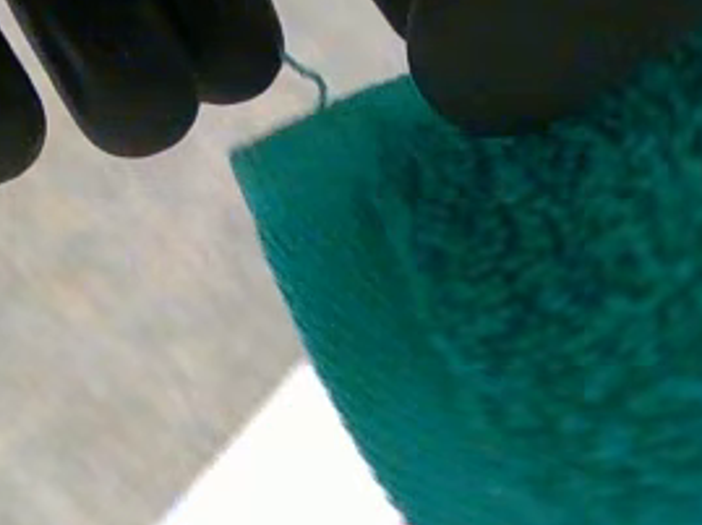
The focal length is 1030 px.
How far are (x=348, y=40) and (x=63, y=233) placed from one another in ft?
0.757

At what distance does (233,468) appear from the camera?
68.5 cm

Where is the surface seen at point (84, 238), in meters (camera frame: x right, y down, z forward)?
(-0.175, -0.016, 0.660)

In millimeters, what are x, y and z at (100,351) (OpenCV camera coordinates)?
(-167, 58, 677)

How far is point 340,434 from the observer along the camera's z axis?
0.602m

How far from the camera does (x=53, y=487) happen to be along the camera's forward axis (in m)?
0.683

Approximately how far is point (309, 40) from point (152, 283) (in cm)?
19.4

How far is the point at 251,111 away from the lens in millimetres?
679

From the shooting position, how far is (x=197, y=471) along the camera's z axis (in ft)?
2.331

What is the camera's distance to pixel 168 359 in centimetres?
69.2

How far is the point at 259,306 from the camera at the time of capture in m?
0.706

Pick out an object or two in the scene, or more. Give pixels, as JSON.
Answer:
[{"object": "towel", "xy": [643, 343]}]

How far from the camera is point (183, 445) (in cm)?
70.6
